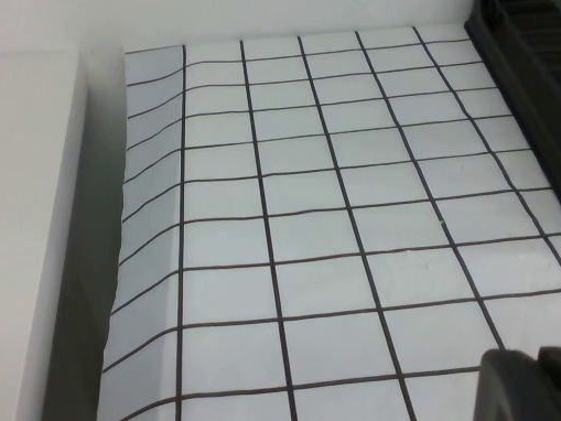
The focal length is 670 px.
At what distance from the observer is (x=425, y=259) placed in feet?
1.104

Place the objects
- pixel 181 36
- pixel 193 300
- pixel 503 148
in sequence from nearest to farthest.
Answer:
pixel 193 300, pixel 503 148, pixel 181 36

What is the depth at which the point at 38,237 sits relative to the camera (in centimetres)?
35.6

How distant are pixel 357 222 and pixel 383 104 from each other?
0.401 feet

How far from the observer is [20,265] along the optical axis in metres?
0.339

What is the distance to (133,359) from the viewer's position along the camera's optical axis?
297 millimetres

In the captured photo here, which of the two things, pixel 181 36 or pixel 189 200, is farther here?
pixel 181 36

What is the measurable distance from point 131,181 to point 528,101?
24.9cm

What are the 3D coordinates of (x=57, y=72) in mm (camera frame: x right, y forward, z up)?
(-164, 499, 102)

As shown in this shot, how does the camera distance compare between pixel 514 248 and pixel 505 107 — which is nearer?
pixel 514 248

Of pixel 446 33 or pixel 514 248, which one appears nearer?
pixel 514 248

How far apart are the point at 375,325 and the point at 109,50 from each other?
32.9cm

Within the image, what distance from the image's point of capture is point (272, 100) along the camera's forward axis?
1.494ft

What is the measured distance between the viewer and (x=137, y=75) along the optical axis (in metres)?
0.494

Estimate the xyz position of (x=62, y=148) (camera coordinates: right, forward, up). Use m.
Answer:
(-0.137, 0.423, 0.039)

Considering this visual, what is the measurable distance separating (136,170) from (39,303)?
0.388ft

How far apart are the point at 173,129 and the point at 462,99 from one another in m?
0.192

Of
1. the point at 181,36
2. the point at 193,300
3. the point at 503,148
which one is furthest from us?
the point at 181,36

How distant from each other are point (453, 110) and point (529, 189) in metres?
0.087

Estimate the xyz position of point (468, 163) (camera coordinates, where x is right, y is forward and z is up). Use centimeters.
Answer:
(11.1, 39.8, 2.8)

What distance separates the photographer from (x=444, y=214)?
36.3cm

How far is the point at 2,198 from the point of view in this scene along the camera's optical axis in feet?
1.254

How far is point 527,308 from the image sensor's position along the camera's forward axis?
311mm
